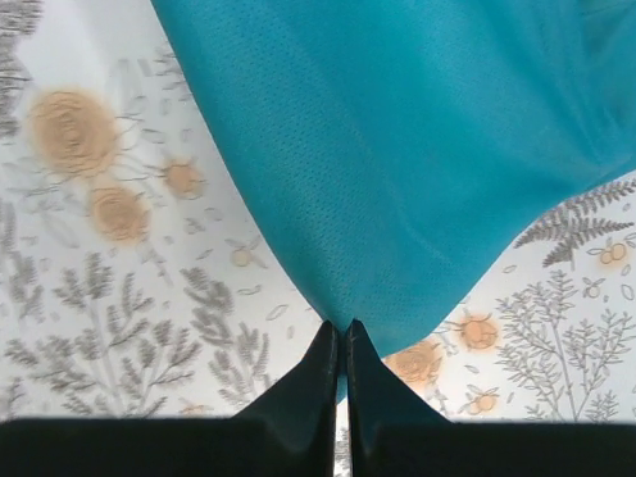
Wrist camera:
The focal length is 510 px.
The range from the camera to the spot at pixel (555, 89) is 22.4 centimetres.
The spot at pixel (432, 262) has a depth from the camera of 23.1 centimetres.
From the lens, the spot at pixel (562, 175) is about 23.4 centimetres away.
The range from the camera to the spot at pixel (292, 471) is 4.5 centimetres.
The scene depth at the spot at pixel (381, 145) is 22.4 centimetres.
The scene depth at the spot at pixel (114, 158) is 25.0 centimetres.
Measured from the camera, the spot at pixel (346, 305) is 14.2 centimetres away.
